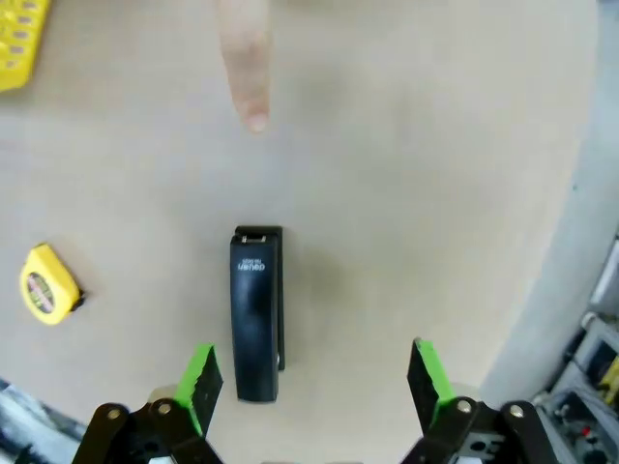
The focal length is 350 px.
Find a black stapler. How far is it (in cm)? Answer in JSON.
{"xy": [256, 314], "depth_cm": 21.3}
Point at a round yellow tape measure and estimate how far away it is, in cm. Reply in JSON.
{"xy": [48, 283], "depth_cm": 23.1}
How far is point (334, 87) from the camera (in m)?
0.214
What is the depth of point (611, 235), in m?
1.178
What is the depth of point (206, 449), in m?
0.078
